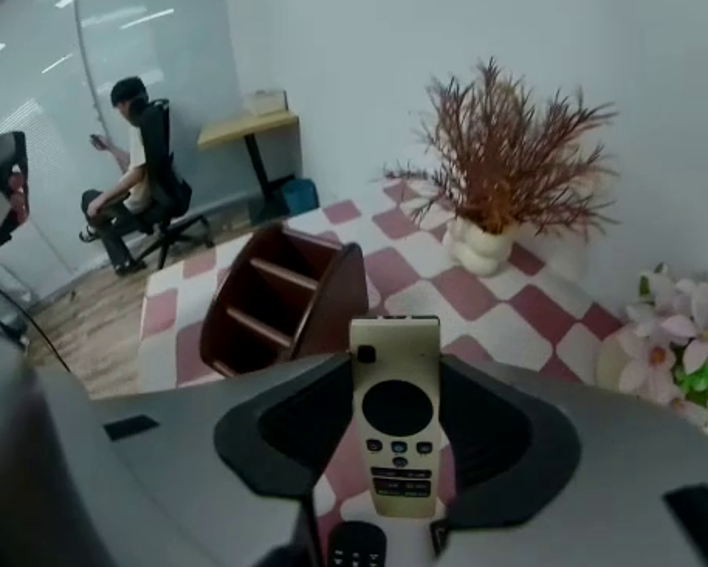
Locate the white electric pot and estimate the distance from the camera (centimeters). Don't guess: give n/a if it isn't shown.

n/a

Distance from camera to the dark brown wooden organiser: does it exceed 16 cm? True or false? Don't guess: give n/a if it isn't shown.

True.

